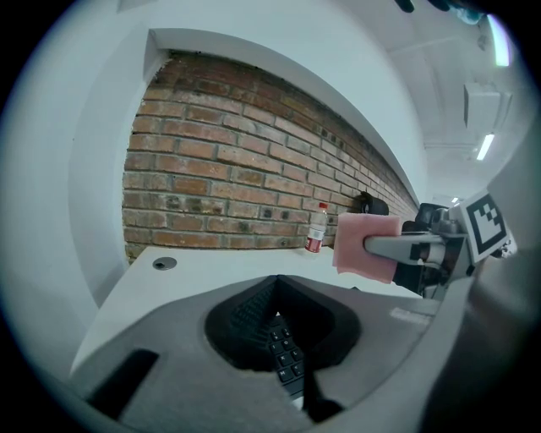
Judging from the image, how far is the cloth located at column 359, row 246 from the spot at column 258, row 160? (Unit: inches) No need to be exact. 16 inches or so.
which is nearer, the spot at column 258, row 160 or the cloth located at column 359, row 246 That's the cloth located at column 359, row 246.
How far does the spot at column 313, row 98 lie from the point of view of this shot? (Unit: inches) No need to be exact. 18 inches.
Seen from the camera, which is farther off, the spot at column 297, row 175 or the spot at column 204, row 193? The spot at column 297, row 175 is farther.
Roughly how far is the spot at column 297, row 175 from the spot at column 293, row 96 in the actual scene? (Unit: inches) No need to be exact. Around 14 inches, point to point.
